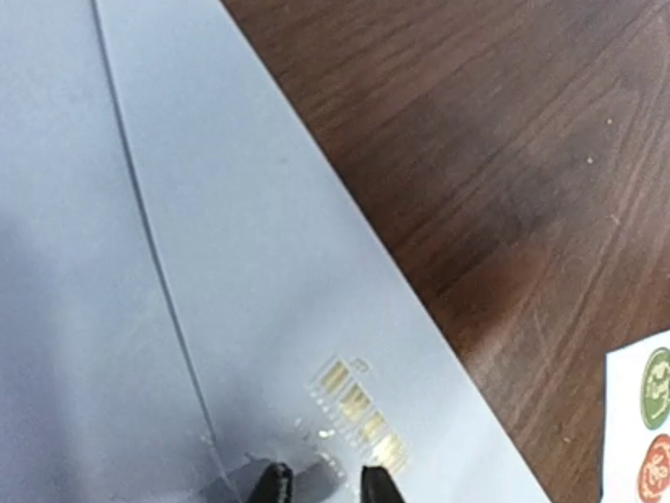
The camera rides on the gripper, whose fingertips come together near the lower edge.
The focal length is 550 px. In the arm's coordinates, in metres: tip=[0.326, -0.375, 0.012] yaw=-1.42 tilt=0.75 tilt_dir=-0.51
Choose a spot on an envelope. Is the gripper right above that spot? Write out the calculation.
Envelope: pixel (91, 288)
Spot straight below the gripper: (307, 478)
Offset right in the picture: about -0.041 m
Offset up in the picture: about 0.038 m
Picture right, in the arm's axes = (cos(yaw), sin(yaw)) = (cos(-1.42), sin(-1.42)) = (0.150, -0.989)
Picture up, in the arm's axes = (-sin(yaw), cos(yaw)) = (0.989, 0.150)
Move = offset right * picture right + offset up * picture up = -0.041 * (0.150, -0.989) + 0.038 * (0.989, 0.150) = (0.031, 0.046) m
Goal = tip + move = (0.326, -0.375) + (0.031, 0.046) = (0.357, -0.329) m
Length of the move = sqrt(0.031^2 + 0.046^2) = 0.055 m
Lined up (within 0.02 m)? 0.055 >= 0.02, so no
